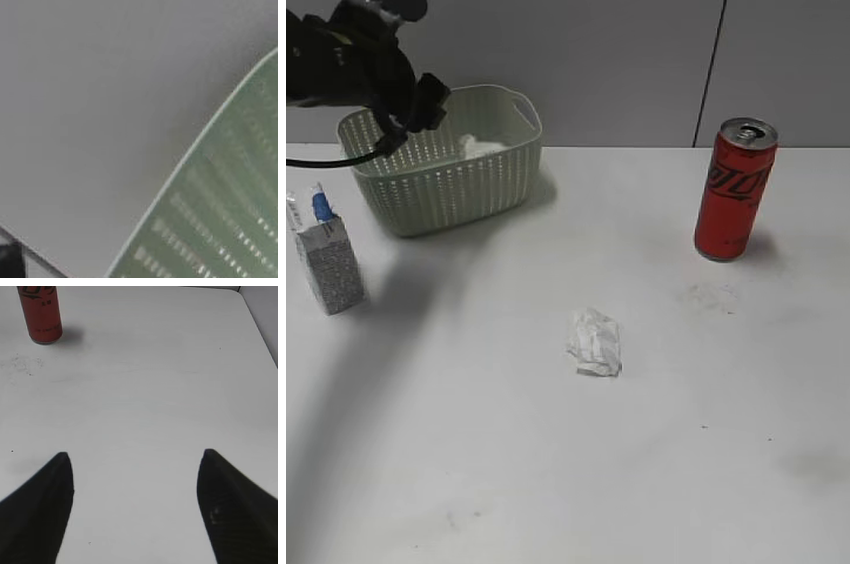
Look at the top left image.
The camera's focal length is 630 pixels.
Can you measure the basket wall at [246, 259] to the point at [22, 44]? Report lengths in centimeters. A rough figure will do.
I get 13 centimeters.
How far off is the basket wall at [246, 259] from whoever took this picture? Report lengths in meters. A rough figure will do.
Maybe 0.27 meters.
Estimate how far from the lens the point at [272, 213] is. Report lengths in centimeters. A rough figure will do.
The point at [272, 213] sits about 27 centimeters away.
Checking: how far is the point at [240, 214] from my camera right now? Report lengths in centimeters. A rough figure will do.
26 centimeters or so.
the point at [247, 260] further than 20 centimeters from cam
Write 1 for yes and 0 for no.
1
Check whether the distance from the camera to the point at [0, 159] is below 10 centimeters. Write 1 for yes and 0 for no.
0
